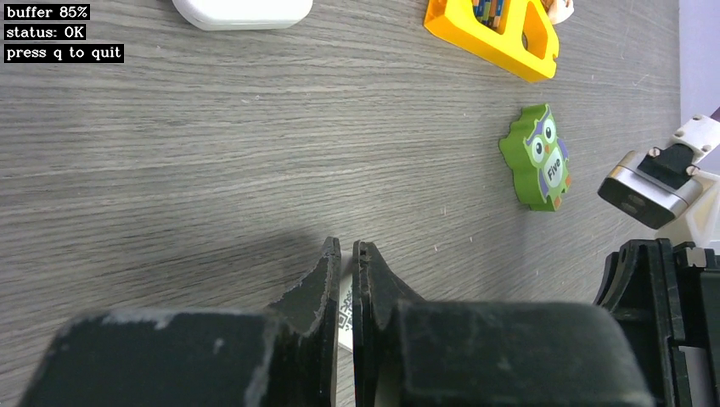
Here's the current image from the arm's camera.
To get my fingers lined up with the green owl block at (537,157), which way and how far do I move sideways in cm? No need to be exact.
right by 12
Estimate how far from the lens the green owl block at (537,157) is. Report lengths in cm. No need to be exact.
25
